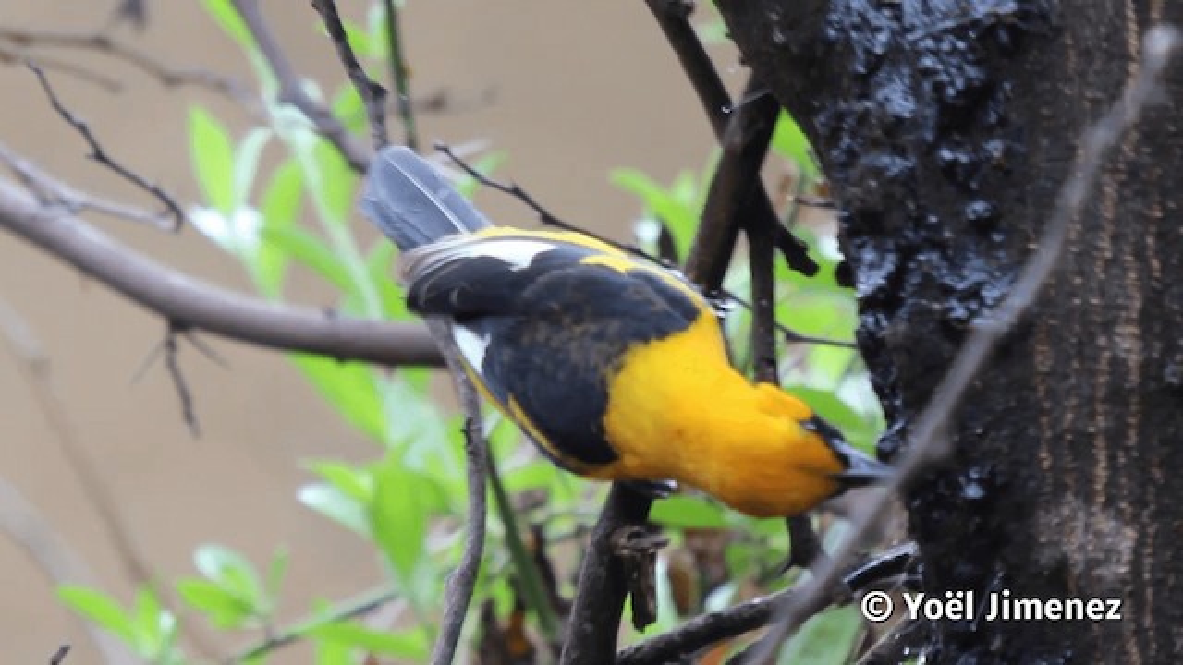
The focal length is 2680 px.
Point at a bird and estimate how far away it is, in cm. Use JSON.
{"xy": [605, 353], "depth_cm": 85.0}
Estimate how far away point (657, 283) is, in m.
0.845
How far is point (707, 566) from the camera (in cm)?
95.3
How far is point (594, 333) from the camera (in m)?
0.854
